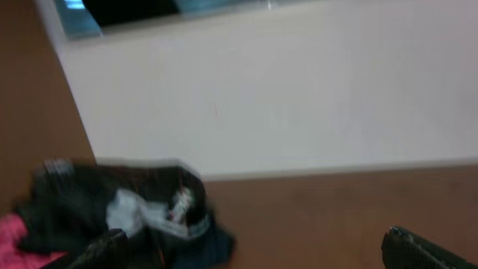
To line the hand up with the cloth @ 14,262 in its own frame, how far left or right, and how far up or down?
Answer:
left by 267 millimeters; down by 173 millimeters
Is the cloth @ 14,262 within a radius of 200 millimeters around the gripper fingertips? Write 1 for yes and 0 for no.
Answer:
0
